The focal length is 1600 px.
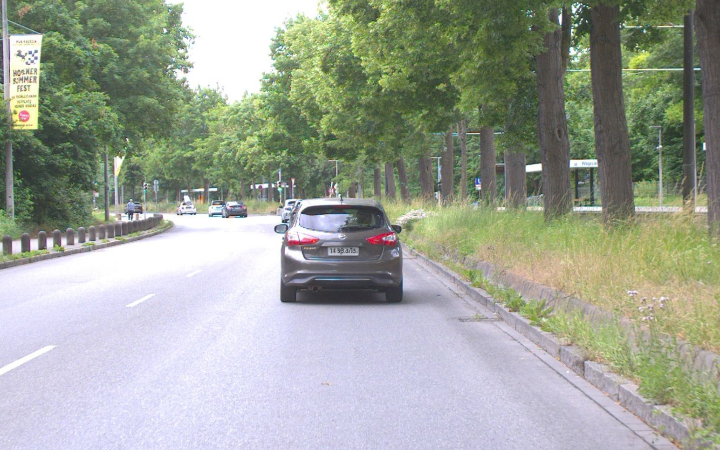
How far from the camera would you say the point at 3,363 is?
1446 cm

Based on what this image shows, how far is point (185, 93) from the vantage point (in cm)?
7984

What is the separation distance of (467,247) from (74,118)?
108 ft

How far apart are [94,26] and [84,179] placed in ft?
22.3

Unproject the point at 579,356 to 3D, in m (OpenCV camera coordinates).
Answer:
(1.98, 1.18, 14.43)

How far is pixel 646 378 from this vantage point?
11.5 meters

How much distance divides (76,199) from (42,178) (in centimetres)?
759

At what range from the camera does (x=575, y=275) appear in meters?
18.6

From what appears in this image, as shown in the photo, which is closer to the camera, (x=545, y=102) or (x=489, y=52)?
(x=489, y=52)

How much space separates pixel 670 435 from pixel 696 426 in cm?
25

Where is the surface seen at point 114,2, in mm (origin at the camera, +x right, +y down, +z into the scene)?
(-12103, -10913, 78579)

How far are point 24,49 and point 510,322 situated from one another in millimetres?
43656

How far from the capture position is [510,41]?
27946 millimetres

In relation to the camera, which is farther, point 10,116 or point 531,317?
point 10,116

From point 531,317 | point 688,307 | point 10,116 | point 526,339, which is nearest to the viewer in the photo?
point 688,307

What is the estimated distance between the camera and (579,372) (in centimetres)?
1398

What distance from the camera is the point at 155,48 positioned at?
258ft

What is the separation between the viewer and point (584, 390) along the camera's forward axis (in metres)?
12.8

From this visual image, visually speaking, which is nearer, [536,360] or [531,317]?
[536,360]

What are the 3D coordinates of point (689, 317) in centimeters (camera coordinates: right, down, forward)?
(248, 69, 1203)

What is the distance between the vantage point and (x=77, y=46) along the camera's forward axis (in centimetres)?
6561

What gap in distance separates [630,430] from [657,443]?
1.81 ft

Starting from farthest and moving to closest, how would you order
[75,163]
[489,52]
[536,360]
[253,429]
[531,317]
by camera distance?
[75,163] → [489,52] → [531,317] → [536,360] → [253,429]
